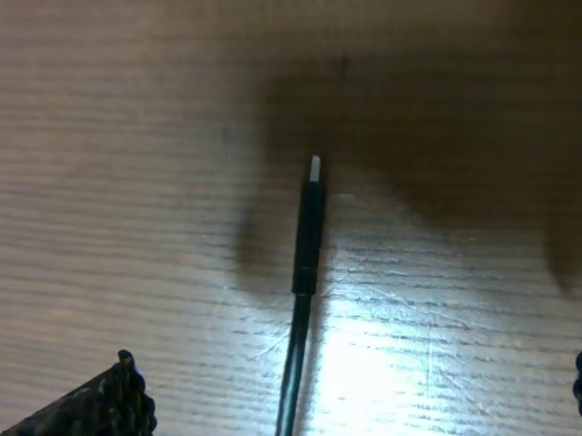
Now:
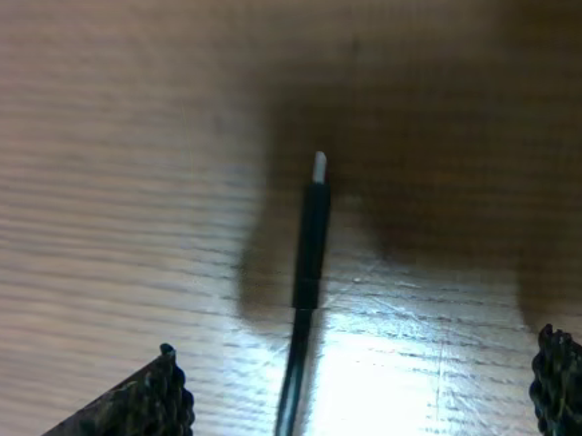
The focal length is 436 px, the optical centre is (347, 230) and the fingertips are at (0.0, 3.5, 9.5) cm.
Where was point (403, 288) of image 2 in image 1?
[393, 276]
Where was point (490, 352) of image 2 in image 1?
[473, 333]
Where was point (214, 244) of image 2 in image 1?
[223, 240]
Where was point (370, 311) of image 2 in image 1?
[364, 298]
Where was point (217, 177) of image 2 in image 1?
[225, 179]
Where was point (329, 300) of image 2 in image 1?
[327, 288]
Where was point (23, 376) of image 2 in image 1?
[51, 365]
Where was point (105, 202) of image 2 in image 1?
[125, 205]
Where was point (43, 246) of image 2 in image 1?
[70, 246]
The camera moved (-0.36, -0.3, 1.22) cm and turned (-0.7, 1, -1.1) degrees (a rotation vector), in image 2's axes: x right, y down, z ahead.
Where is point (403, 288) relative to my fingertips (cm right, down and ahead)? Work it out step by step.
Same point in image 1: (393, 276)
Lens distortion: small
Without the rotation = (393, 276) rotated by (0.7, -1, 1.1) degrees = (384, 271)
Parallax in x = 384 - 403 = -19 px
Pixels from centre = 384 - 347 = 37 px
Depth = (focal length · move right - pixels from centre · move ahead) / parallax = (436 · (-0.36) - 37 · 1.22) / (-19) = (-156.96 - 45.14) / (-19) = -202.1 / (-19) = 10.6 cm
Right of the camera = (x - centre x) · depth / focal length = (403 - 347) · 10.6 / 436 = 1.4 cm
Down from the camera = (y - centre y) · depth / focal length = (288 - 230) · 10.6 / 436 = 1.4 cm
From the fingertips = (right, down, depth) - fingertips = (1.4, 1.4, 10.6) - (0.0, 3.5, 9.5) = (1.4, -2.1, 1.1) cm
Would closing now pinch that exact spot? no
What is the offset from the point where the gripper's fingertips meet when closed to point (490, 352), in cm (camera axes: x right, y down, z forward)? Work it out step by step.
Same point in image 1: (473, 333)
Lens distortion: small
Without the rotation = (473, 333) rotated by (0.7, -1, 1.1) degrees = (463, 329)
Parallax in x = 463 - 490 = -27 px
Pixels from centre = 463 - 347 = 116 px
Depth = (focal length · move right - pixels from centre · move ahead) / parallax = (436 · (-0.36) - 116 · 1.22) / (-27) = (-156.96 - 141.52) / (-27) = -298.48 / (-27) = 11.1 cm
Right of the camera = (x - centre x) · depth / focal length = (490 - 347) · 11.1 / 436 = 3.6 cm
Down from the camera = (y - centre y) · depth / focal length = (352 - 230) · 11.1 / 436 = 3.1 cm
From the fingertips = (right, down, depth) - fingertips = (3.6, 3.1, 11.1) - (0.0, 3.5, 9.5) = (3.6, -0.4, 1.6) cm
Would closing now pinch that exact spot? no
